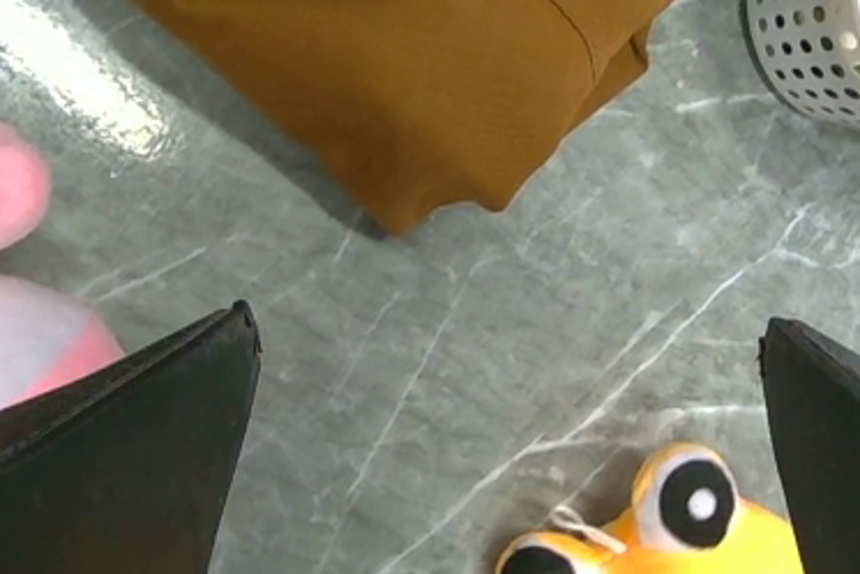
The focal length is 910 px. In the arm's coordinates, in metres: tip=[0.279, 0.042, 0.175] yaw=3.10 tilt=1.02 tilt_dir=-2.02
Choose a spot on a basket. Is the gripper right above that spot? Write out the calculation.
Basket: at (826, 54)
Spot straight below the gripper: (246, 288)
Gap right in the picture ~ 0.199 m
Gap up in the picture ~ 0.089 m
Picture right, in the arm's axes = (cos(yaw), sin(yaw)) = (cos(3.10), sin(3.10)) = (-0.999, 0.042)
Picture up, in the arm's axes = (-sin(yaw), cos(yaw)) = (-0.042, -0.999)
Move = gap right * picture right + gap up * picture up = 0.199 * (-0.999, 0.042) + 0.089 * (-0.042, -0.999) = (-0.203, -0.081) m
New position = tip + move = (0.279, 0.042) + (-0.203, -0.081) = (0.076, -0.039) m
Distance to move = sqrt((-0.203)**2 + (-0.081)**2) = 0.219 m
Lined up (within 0.02 m)? 0.219 >= 0.02, so no
